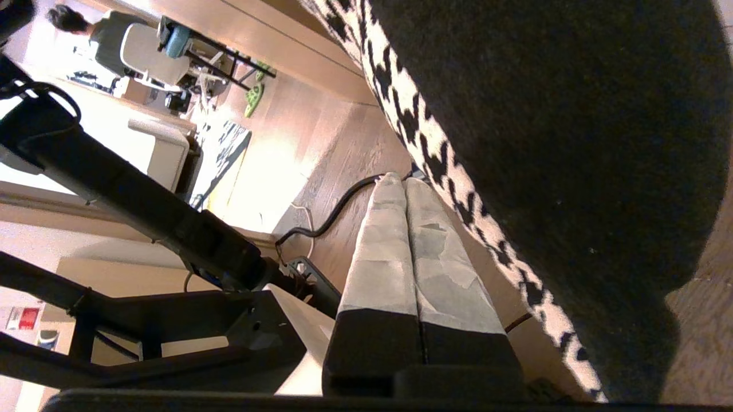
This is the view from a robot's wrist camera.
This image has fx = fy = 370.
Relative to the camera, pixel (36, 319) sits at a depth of 1094 mm.
